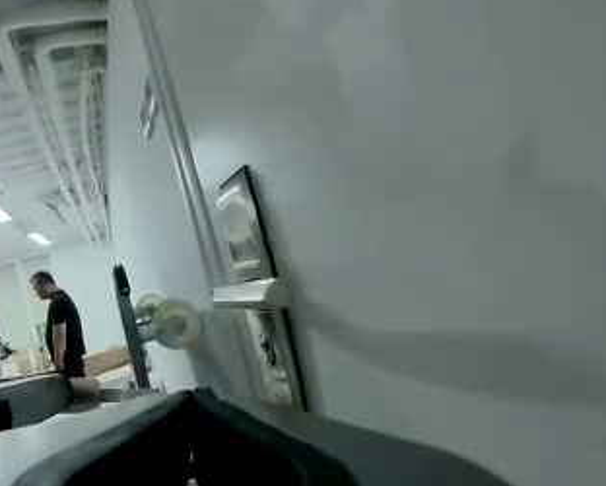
How far into the scene is the surface at (107, 368), counting from the camera? (in centimeters) Leave out the unit.
243.4
Pick the farther one: the surface at (216, 51) or the surface at (103, 249).
surface at (103, 249)
From the camera, how far is the surface at (82, 343)? (in centimeters) Leave out the unit.
195.7
Work out how far the surface at (245, 323) is from the surface at (107, 368). (in centimeters) Leave out the unit.
305.2
Estimate how far the surface at (465, 218) lies from the surface at (403, 207) in the physical scene. (in centimeters) Leave out the unit.
3.7
